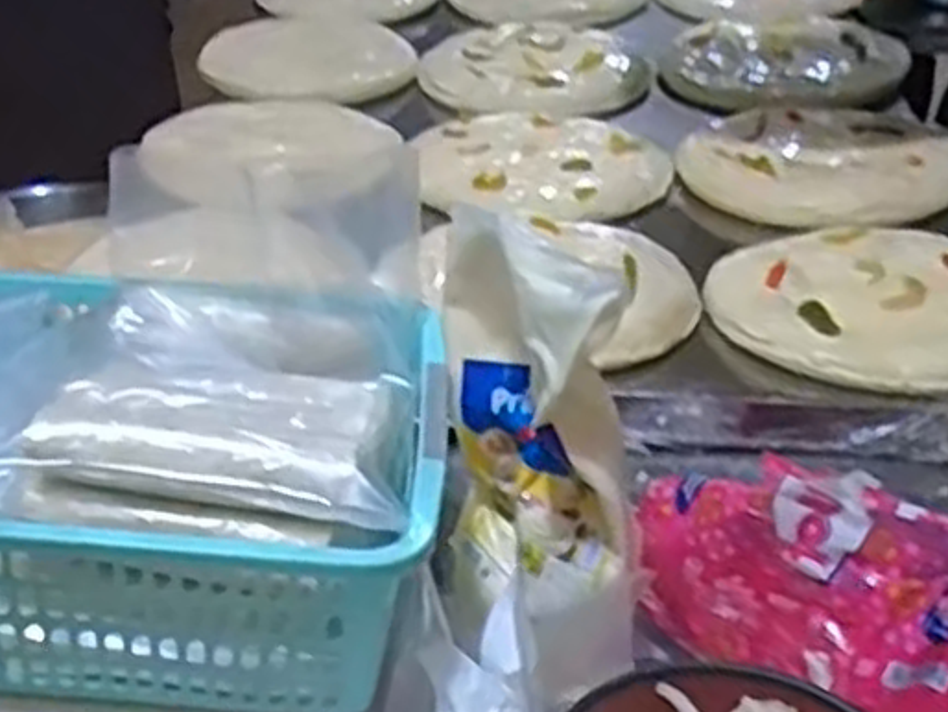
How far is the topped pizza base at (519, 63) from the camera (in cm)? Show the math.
Edge pixels: (418, 68), (651, 71)
Physical size: about 20.9 cm
Apparent size = sqrt((651 - 418)^2 + (71 - 68)^2) = 233 px
Focal length: about 1190 px
Depth = focal length * physical size / apparent size = 1190 * 20.9 / 233 = 106.7 cm
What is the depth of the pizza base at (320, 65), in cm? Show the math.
Edge pixels: (199, 53), (418, 63)
Physical size: about 21.1 cm
Apparent size = sqrt((418 - 199)^2 + (63 - 53)^2) = 219 px
Depth = focal length * physical size / apparent size = 1190 * 21.1 / 219 = 114.7 cm
